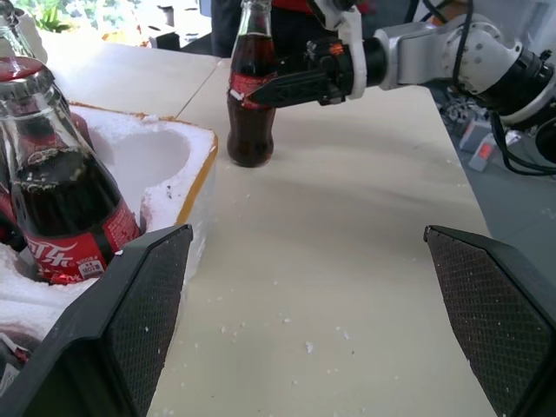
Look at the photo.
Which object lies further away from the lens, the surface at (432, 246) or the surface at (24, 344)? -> surface at (24, 344)
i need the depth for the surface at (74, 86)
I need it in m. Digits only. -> 0.512
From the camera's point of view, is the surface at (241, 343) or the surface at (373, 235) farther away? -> surface at (373, 235)
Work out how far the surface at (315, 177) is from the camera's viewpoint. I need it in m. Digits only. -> 0.395
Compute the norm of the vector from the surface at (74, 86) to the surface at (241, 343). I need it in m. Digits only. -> 0.480
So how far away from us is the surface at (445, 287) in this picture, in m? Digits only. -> 0.093
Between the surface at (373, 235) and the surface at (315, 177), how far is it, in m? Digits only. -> 0.101
